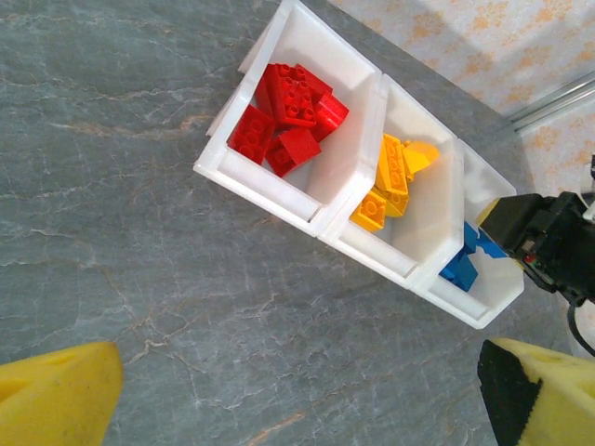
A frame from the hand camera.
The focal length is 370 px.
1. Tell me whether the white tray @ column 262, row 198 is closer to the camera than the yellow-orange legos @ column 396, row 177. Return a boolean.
true
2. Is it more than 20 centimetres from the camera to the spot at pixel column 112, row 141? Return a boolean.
true
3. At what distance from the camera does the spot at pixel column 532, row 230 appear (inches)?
Somewhere near 12.4 inches.
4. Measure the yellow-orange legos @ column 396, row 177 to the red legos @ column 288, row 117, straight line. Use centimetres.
~13.6 centimetres
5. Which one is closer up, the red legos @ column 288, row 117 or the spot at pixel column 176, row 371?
Looks like the spot at pixel column 176, row 371.
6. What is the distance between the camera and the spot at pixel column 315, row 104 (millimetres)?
It's 359 millimetres away.
